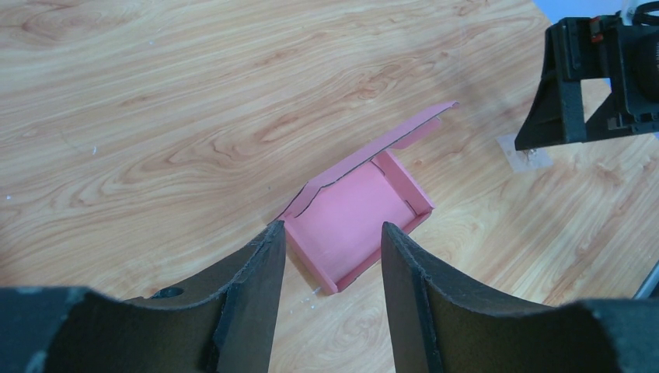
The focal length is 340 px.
In this picture, how far from the camera is the spot at pixel (72, 115) (cm)? Return JSON.
Answer:
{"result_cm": 28.2}
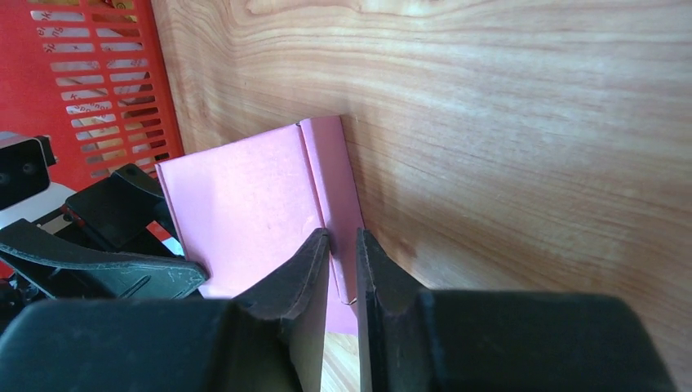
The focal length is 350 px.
In this picture, how far from the camera is the spot at pixel (116, 24) (cm)? Return JSON.
Answer:
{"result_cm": 38.5}
